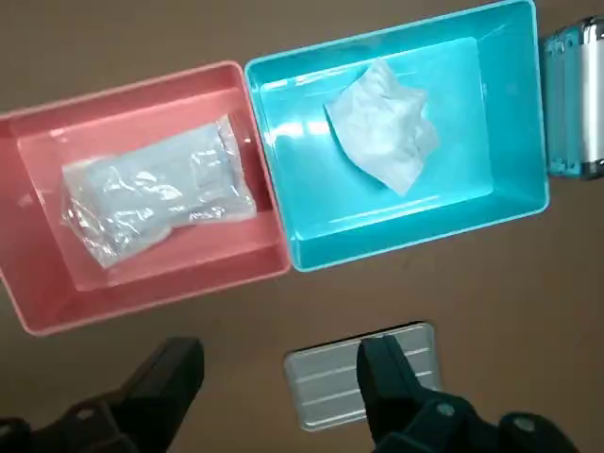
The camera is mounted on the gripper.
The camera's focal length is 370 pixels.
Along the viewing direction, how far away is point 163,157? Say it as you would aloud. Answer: Four hundred fifty-six millimetres
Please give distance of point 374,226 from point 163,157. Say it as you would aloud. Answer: Two hundred ninety-six millimetres
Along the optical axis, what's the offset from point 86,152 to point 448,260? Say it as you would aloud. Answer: Seventy-nine millimetres
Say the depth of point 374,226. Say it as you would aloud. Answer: Five hundred twenty-two millimetres
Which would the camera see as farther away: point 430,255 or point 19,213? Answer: Point 430,255
